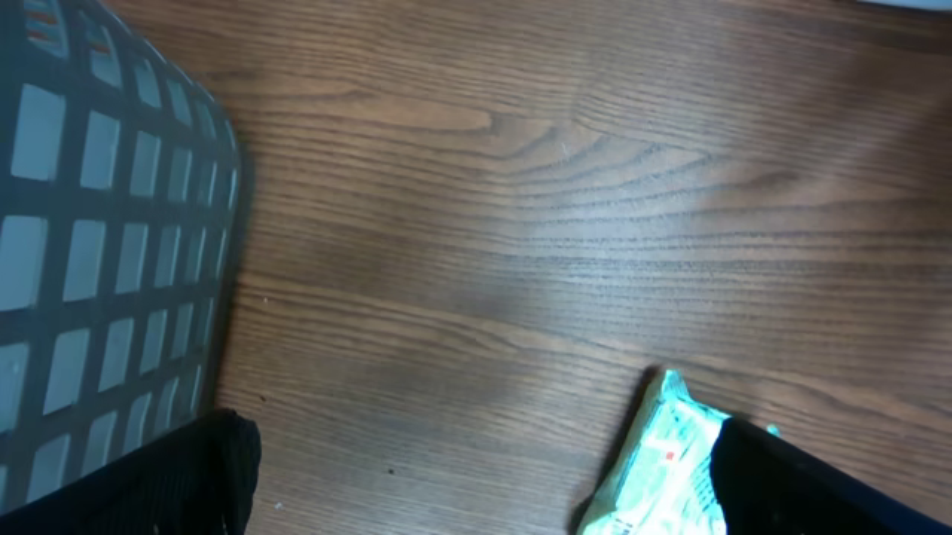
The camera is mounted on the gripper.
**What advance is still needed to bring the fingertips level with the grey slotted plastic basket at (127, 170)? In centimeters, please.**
9.2 centimeters

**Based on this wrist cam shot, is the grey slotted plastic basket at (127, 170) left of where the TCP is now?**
yes

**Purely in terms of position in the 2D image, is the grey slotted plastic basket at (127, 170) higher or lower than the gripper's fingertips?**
higher

